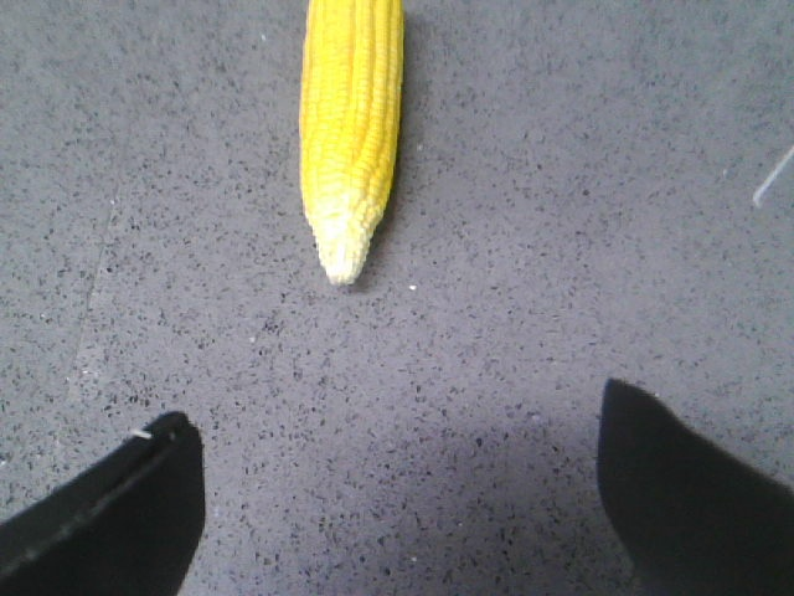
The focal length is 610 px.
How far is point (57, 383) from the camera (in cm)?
26.6
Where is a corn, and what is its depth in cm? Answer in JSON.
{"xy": [351, 86], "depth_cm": 28.4}
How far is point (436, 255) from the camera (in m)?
0.294
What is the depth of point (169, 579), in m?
0.100
